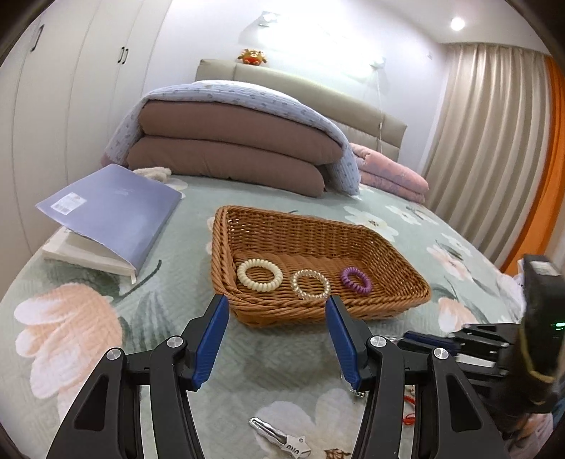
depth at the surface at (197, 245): 31.4 cm.
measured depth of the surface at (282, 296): 24.8 cm.
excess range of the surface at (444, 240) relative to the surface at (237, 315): 56.6 cm.
